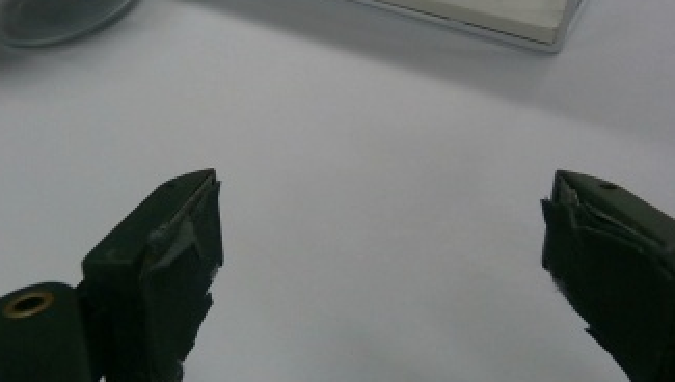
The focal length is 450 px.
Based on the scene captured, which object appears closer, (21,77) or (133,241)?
(133,241)

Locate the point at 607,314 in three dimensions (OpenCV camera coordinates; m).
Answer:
(0.046, 0.021, 0.077)

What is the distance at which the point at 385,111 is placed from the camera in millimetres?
237

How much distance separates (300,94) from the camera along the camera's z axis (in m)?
0.25

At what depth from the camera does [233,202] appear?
8.57 inches

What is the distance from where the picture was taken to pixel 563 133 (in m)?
0.21

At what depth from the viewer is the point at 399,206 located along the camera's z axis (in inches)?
8.04

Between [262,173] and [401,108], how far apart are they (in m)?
0.08

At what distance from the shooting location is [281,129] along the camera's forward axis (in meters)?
0.24

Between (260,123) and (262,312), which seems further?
(260,123)

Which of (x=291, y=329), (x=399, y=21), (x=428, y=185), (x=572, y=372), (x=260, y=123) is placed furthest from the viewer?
(x=399, y=21)

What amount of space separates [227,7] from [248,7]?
0.051 feet

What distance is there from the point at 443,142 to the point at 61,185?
199mm

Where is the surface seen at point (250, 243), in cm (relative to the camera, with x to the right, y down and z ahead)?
(-3.9, 2.4, 20.4)

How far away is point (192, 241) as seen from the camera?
81 millimetres

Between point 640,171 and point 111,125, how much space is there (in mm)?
273

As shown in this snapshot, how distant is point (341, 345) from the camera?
0.17 m

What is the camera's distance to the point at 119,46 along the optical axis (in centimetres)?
30.1

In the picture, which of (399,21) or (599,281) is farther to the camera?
(399,21)

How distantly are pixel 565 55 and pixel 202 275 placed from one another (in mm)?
236

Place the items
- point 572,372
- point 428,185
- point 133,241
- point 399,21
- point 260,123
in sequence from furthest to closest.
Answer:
point 399,21
point 260,123
point 428,185
point 572,372
point 133,241

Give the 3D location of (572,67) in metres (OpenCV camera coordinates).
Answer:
(0.126, -0.066, 0.237)

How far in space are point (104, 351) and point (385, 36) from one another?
9.57 inches
